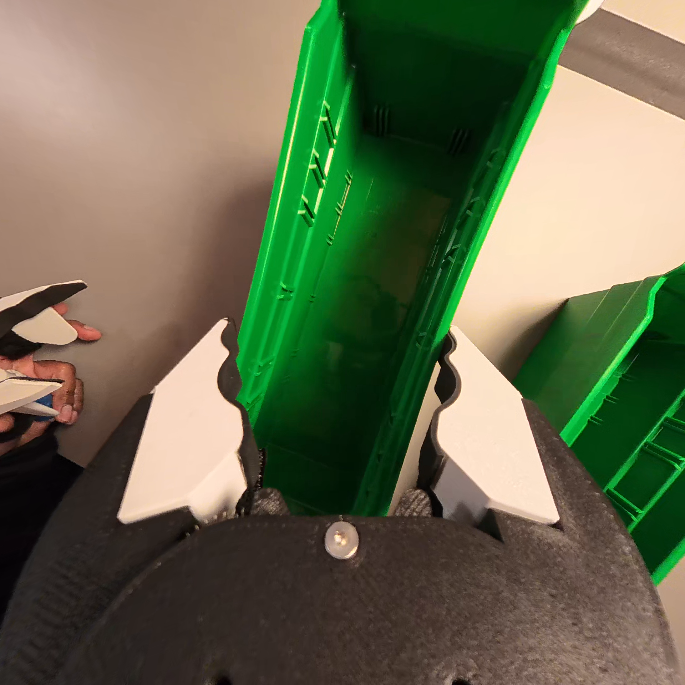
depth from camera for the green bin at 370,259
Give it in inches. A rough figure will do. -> 8 in
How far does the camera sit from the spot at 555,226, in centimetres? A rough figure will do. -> 26 cm
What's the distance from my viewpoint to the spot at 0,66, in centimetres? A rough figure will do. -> 29 cm
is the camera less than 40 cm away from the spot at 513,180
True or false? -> True
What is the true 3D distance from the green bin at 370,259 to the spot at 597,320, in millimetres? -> 169 mm
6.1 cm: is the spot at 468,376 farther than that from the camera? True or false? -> True
